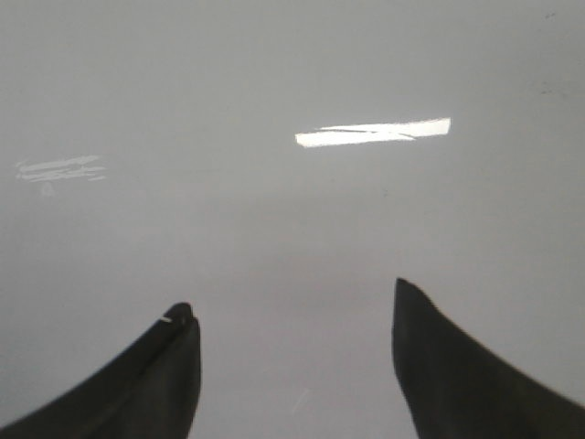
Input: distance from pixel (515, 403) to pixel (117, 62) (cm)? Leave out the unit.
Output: 40.0
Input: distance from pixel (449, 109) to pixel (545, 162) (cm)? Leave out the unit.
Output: 8.7
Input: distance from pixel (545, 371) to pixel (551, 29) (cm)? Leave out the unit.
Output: 27.7
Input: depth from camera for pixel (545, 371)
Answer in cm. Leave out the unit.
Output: 38.2
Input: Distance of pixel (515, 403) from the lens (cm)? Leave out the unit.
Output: 6.8
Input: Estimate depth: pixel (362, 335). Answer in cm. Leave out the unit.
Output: 39.2
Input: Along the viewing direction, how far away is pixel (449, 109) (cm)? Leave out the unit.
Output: 36.4
